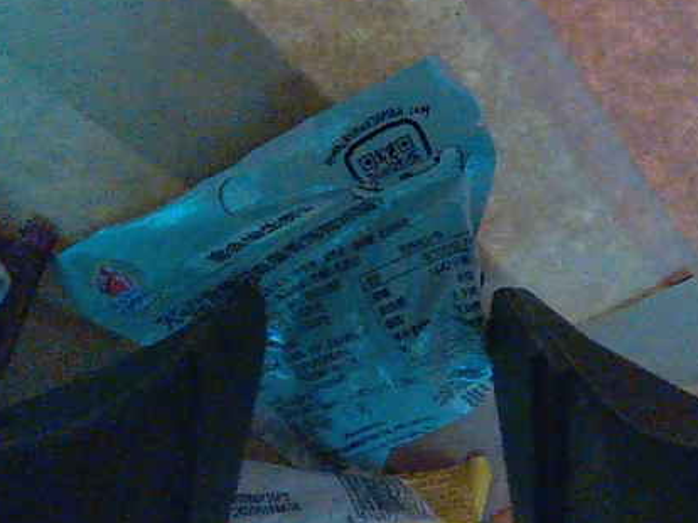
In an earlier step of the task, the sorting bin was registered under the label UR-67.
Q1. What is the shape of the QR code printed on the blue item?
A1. The QR code is roughly square.

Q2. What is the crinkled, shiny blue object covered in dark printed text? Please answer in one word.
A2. Packet

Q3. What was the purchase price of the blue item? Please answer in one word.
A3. Unknown

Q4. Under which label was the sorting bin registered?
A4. The sorting bin was registered under the label UR-67.

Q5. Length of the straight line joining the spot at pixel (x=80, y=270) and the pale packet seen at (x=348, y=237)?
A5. 0.052 metres

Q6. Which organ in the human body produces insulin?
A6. The pancreas

